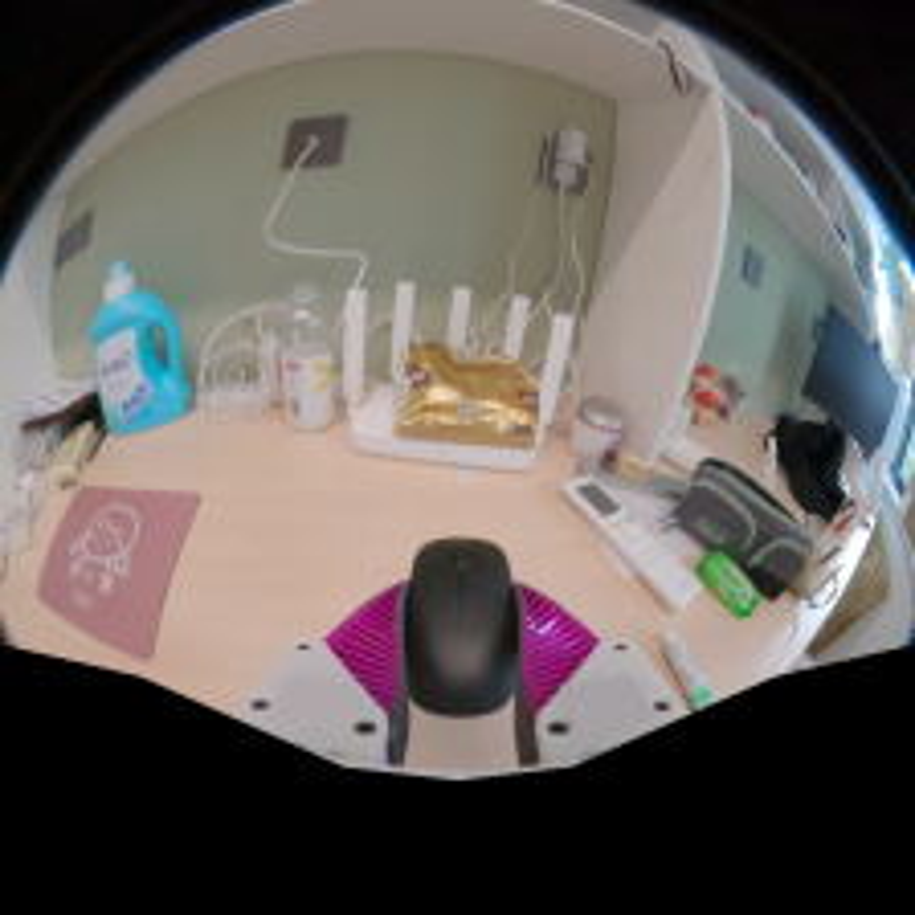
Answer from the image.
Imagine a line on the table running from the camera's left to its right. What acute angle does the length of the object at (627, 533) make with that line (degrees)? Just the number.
57
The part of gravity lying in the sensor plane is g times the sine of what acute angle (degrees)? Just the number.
54
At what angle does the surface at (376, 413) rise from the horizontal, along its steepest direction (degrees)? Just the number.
3
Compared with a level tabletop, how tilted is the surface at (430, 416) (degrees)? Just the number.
54
